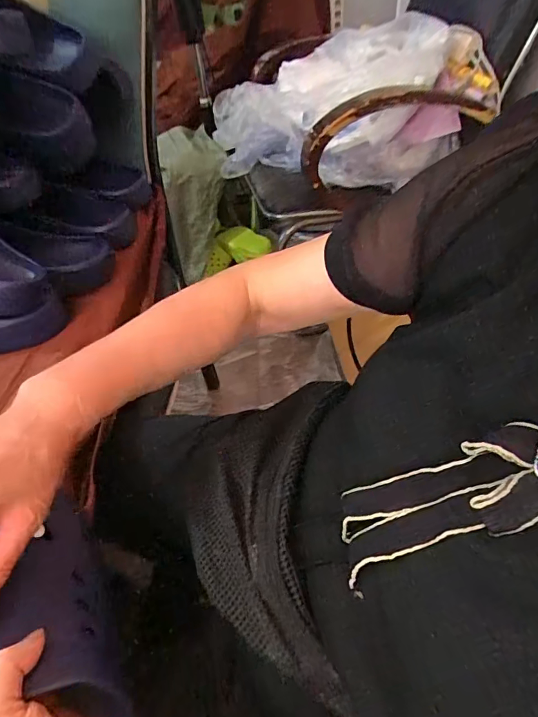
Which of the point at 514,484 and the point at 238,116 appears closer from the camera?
the point at 514,484

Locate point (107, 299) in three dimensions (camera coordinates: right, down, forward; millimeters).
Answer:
(-225, -82, 631)

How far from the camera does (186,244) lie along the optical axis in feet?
4.858

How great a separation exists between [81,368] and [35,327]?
0.252 m

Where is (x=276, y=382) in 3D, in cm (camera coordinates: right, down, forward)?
(2.1, 6.8, 128.1)

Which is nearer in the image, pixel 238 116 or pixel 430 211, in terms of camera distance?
pixel 430 211

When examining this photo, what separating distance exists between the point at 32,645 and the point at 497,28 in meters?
1.331

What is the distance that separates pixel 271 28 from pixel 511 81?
141.9 centimetres

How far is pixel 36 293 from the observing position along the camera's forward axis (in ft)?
1.660

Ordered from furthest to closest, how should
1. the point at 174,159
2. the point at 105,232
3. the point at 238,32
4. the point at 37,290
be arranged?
the point at 238,32, the point at 174,159, the point at 105,232, the point at 37,290

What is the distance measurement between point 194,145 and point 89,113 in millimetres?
859

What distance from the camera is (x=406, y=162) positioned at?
1.043m

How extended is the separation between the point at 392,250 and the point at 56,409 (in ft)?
0.828

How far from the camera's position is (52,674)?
0.257 metres

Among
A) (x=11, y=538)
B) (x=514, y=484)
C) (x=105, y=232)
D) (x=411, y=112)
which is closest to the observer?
(x=514, y=484)

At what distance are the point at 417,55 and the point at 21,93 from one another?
0.889 metres

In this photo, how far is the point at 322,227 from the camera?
120.9 centimetres

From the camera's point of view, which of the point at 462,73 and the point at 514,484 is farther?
the point at 462,73

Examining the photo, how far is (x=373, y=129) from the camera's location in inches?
39.96

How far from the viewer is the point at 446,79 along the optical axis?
1.062m

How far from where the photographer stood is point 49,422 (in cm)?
29.5

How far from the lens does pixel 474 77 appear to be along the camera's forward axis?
1014mm

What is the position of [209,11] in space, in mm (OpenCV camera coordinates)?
(-272, -1575, 2068)
